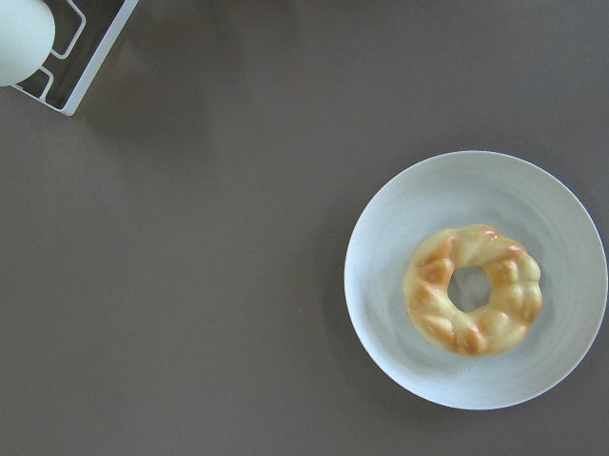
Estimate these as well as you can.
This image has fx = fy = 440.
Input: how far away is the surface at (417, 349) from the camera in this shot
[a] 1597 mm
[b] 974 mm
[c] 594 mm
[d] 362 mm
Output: d
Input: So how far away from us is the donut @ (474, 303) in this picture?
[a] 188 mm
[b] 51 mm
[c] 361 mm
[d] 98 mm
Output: c
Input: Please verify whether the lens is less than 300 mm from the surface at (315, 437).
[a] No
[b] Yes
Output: a
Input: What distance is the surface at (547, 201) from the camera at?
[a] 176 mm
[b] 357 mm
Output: b
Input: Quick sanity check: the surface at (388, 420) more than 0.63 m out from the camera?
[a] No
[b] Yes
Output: a
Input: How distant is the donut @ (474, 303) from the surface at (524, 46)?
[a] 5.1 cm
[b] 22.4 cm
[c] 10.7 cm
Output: b
